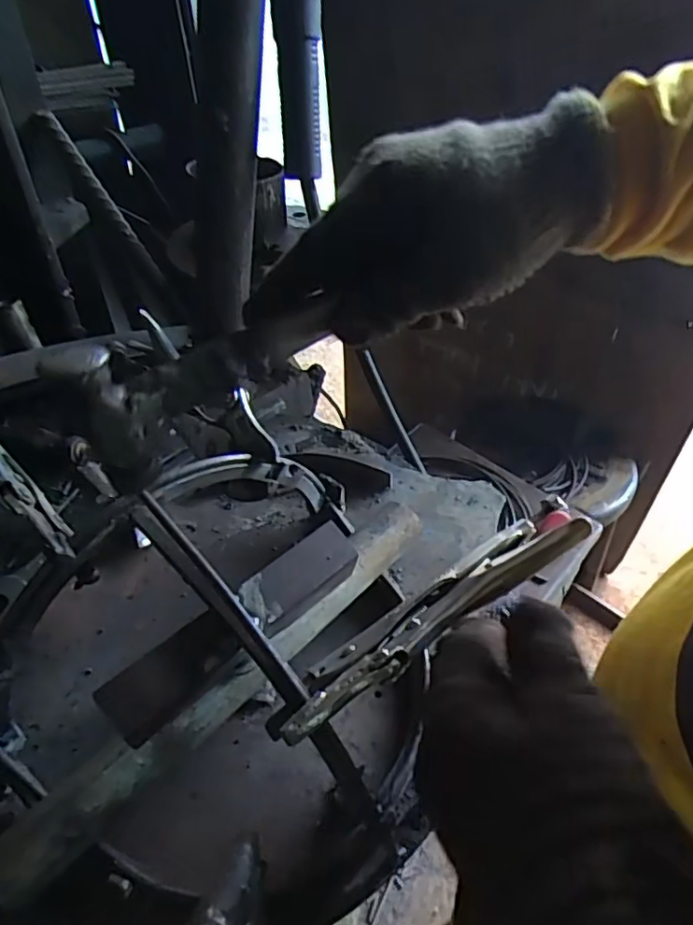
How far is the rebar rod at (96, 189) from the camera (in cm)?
66.3
